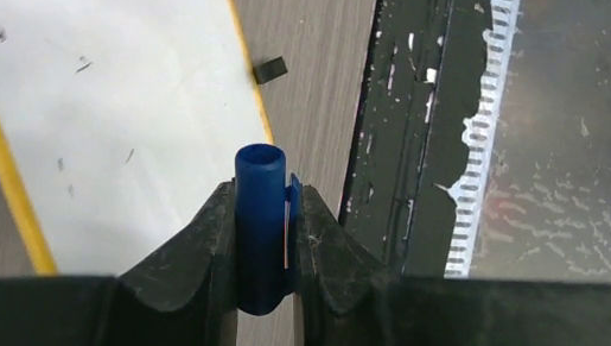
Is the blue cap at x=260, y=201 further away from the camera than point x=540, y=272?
Nope
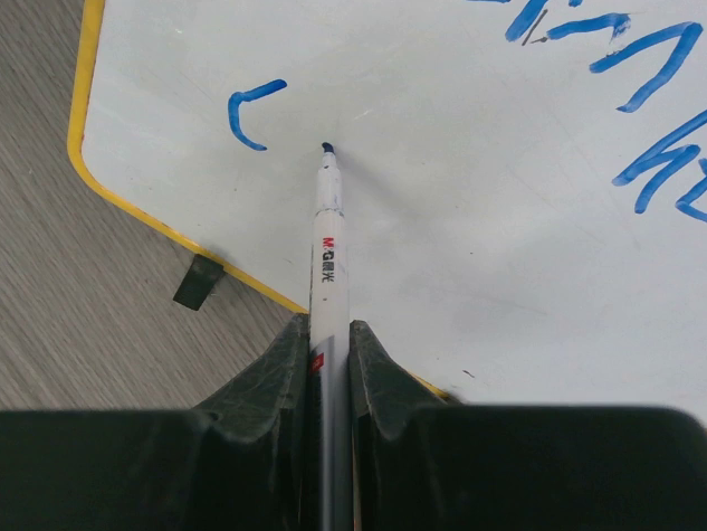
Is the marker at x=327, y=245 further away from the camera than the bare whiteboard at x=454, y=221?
Nope
